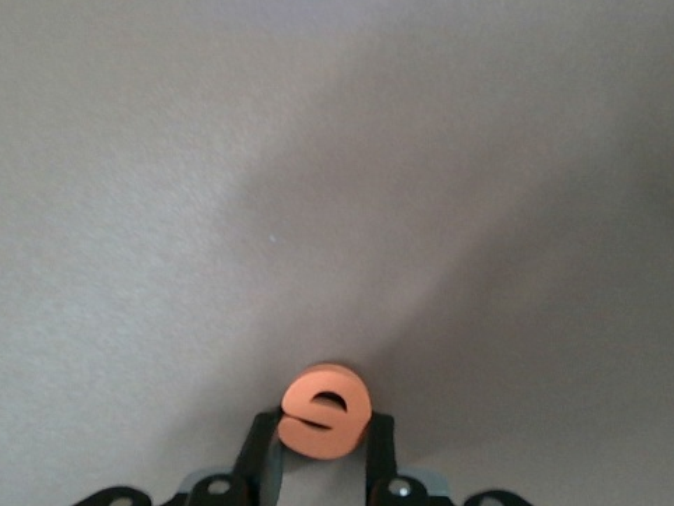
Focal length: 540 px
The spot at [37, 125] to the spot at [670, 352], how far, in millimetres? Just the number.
196
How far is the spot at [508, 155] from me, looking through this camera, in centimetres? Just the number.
15.3
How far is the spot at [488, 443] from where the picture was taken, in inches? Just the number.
6.3
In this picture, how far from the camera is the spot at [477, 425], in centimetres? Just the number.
16.0
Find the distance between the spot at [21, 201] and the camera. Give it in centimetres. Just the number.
15.8
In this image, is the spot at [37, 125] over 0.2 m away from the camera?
no
